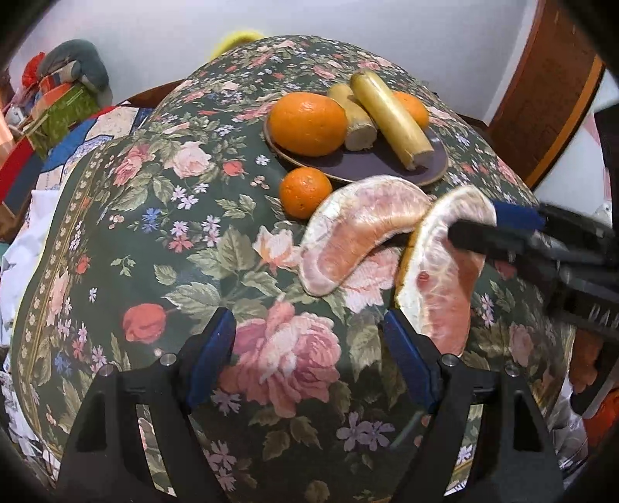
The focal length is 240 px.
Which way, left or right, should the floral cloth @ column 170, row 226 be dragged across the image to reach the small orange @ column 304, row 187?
right
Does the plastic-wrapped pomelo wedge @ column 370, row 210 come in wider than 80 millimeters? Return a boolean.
false
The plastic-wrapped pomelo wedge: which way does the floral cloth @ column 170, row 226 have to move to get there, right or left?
right
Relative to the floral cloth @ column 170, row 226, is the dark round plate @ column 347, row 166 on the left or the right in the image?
right
